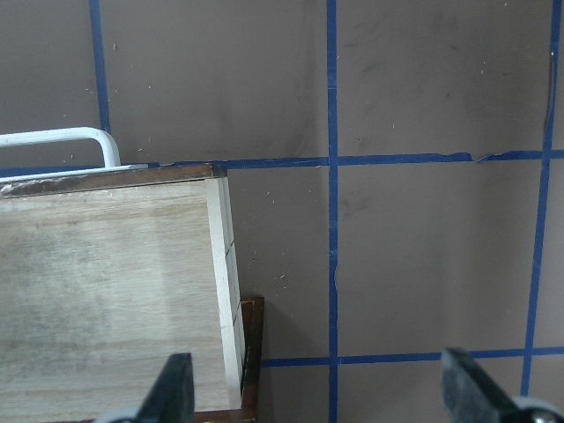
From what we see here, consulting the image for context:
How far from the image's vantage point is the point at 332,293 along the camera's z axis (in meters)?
0.476

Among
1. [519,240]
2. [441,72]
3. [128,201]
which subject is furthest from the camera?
[519,240]

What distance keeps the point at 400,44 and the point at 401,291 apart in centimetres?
27.3

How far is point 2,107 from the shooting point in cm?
43.1

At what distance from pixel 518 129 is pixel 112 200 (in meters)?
0.420

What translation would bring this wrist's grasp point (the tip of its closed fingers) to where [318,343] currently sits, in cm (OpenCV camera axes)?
(3.0, 9.8, 32.7)

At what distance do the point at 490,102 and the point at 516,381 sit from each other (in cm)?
33.9

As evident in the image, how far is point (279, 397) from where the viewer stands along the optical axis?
49.9 centimetres

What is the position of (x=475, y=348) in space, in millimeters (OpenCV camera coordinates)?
(233, 164, 494)

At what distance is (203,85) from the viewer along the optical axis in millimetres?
431

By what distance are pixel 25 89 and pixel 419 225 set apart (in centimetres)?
45.1

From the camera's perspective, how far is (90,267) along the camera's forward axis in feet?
1.106

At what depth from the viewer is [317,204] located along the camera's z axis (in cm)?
45.7

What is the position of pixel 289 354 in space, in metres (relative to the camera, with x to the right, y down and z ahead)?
(0.008, 0.170, 0.489)

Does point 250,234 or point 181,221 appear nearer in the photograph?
point 181,221

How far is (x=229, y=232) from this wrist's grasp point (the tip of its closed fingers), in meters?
0.177

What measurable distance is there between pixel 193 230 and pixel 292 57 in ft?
0.710

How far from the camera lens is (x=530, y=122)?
17.56 inches

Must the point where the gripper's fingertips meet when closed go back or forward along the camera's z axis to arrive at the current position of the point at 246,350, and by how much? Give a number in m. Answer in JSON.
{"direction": "forward", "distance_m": 0.194}

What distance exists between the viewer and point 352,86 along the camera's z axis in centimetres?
43.5

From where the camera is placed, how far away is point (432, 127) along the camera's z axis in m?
0.445

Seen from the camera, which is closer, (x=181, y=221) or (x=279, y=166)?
(x=181, y=221)

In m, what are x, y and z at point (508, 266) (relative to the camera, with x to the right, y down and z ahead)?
(0.262, 0.063, 0.476)

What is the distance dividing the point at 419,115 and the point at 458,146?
5.6 centimetres

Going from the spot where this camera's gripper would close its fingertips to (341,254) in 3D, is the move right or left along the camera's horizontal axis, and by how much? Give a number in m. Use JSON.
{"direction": "right", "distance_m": 0.055}

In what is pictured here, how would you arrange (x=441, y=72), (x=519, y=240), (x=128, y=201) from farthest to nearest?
(x=519, y=240) > (x=441, y=72) > (x=128, y=201)

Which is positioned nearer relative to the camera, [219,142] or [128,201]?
[128,201]
